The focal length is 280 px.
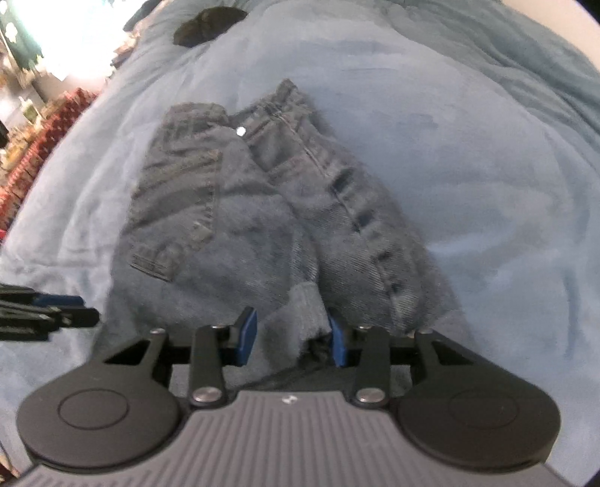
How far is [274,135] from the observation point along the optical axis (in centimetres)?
27.6

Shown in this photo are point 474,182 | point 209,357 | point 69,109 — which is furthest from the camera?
point 69,109

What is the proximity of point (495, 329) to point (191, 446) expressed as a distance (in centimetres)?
16.9

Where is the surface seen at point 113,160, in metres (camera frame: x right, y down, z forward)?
(-0.303, -0.151, 0.391)

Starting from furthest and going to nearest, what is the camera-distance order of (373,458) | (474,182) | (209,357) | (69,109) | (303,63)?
(69,109) → (303,63) → (474,182) → (209,357) → (373,458)

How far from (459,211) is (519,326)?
95 mm

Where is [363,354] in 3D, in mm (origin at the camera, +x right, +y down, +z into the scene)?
(21, 31, 76)

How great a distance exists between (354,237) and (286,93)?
215 mm

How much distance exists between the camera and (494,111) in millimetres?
213

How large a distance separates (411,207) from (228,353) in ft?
0.548

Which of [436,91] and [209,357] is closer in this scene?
[209,357]

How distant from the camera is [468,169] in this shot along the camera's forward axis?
191mm

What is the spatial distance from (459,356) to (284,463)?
2.43 inches

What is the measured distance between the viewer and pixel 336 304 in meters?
0.168

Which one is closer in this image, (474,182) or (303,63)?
(474,182)

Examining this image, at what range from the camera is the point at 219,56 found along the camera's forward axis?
1.525 ft

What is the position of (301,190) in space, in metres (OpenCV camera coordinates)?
(0.009, -0.047, 0.225)

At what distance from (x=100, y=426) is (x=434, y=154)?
0.261 m

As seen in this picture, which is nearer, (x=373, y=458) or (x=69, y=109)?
(x=373, y=458)

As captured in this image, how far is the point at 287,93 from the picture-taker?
0.965ft

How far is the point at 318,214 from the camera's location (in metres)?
0.207

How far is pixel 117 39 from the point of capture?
1.189 metres

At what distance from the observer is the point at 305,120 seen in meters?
0.260
